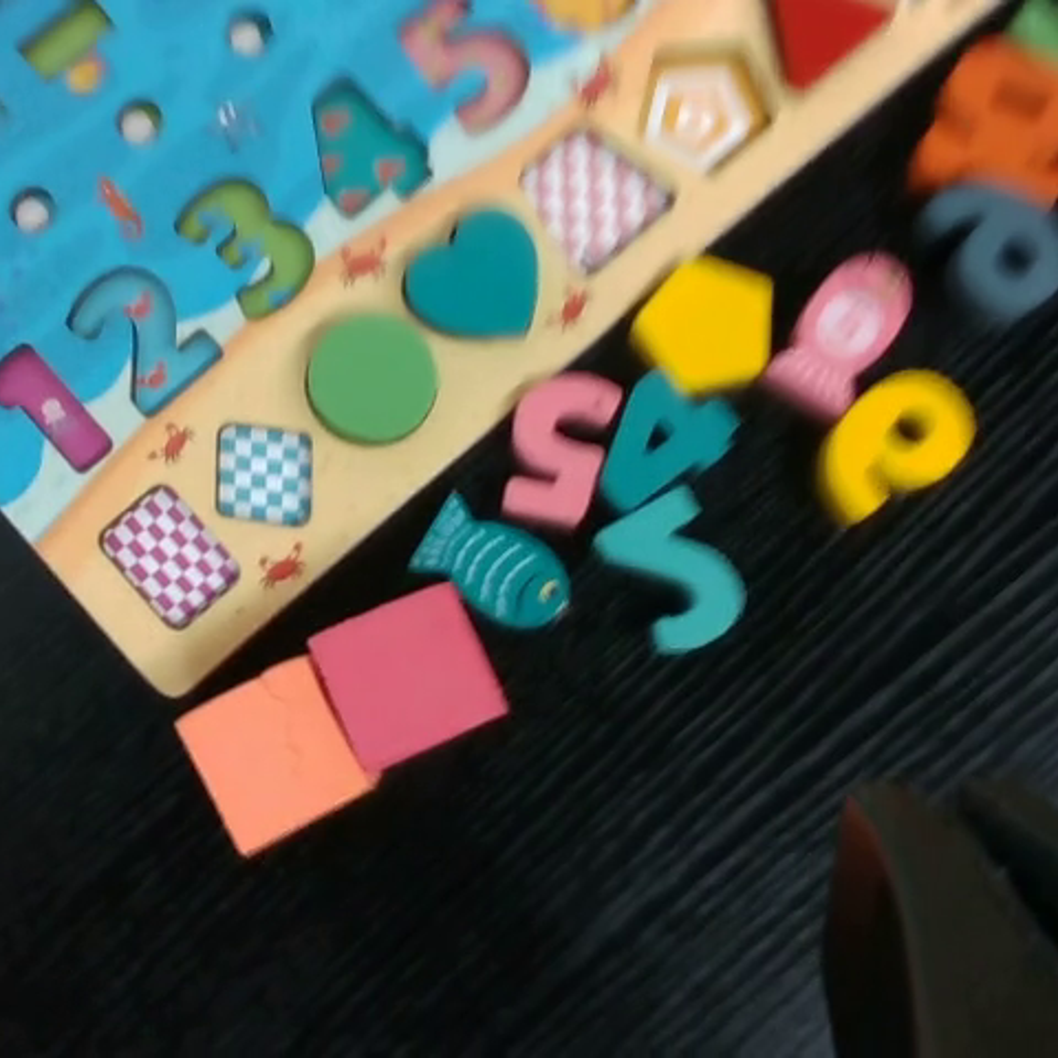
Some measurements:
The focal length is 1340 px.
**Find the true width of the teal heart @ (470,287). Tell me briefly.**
My estimate is 1.4 inches.

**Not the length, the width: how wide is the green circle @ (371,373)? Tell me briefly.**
Around 1.4 inches, I'd say.

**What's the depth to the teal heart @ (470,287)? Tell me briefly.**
Looks like 13.9 inches.

